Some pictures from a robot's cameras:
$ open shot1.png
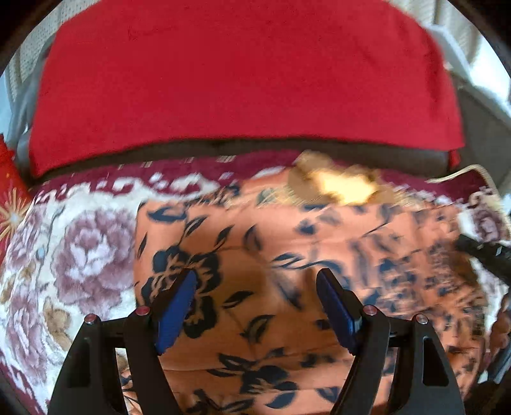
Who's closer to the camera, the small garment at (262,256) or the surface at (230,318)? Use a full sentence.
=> Depth-wise, of the small garment at (262,256) and the surface at (230,318), the nearer is the surface at (230,318).
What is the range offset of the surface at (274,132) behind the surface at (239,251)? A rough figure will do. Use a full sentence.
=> The surface at (274,132) sits deeper in the scene than the surface at (239,251), by 0.16 m.
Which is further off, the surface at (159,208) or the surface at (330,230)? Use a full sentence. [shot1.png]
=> Checking the surface at (159,208) against the surface at (330,230), the farther from the camera turns out to be the surface at (159,208).
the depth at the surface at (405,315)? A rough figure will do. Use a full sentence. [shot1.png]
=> The distance between the lens and the surface at (405,315) is 0.10 m.
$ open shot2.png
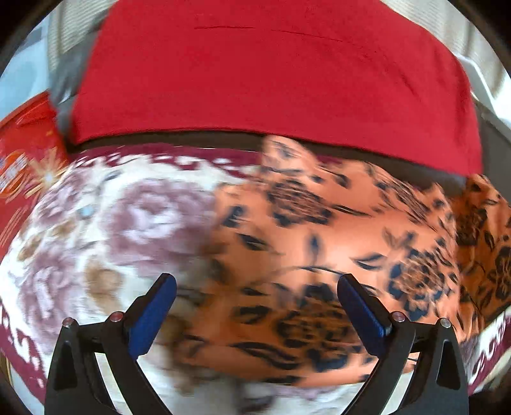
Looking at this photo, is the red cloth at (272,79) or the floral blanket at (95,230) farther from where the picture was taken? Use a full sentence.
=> Out of the red cloth at (272,79) and the floral blanket at (95,230), the one further from the camera is the red cloth.
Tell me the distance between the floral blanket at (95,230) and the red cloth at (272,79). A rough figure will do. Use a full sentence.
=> distance from the floral blanket at (95,230) to the red cloth at (272,79) is roughly 0.35 m
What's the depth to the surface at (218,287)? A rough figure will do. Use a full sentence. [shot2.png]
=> From where the picture was taken, the surface at (218,287) is about 0.15 m away.
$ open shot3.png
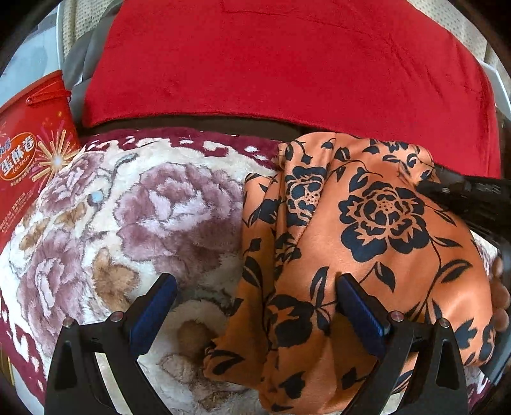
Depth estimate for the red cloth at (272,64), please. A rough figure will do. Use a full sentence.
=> As far as I can tell, the red cloth at (272,64) is 0.25 m from the camera.
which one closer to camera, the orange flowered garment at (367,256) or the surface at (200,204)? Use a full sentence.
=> In the depth comparison of the orange flowered garment at (367,256) and the surface at (200,204), the closer one is the orange flowered garment at (367,256).
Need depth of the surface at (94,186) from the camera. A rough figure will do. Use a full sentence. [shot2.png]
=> The camera is separated from the surface at (94,186) by 0.22 m.
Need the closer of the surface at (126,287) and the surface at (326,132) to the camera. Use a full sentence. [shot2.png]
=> Comparing how far the surface at (126,287) and the surface at (326,132) are from the camera, the nearer is the surface at (126,287).
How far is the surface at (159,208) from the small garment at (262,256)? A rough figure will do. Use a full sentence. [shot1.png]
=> The surface at (159,208) and the small garment at (262,256) are 0.11 m apart.
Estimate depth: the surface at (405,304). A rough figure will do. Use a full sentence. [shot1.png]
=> Measured from the camera, the surface at (405,304) is 0.11 m away.
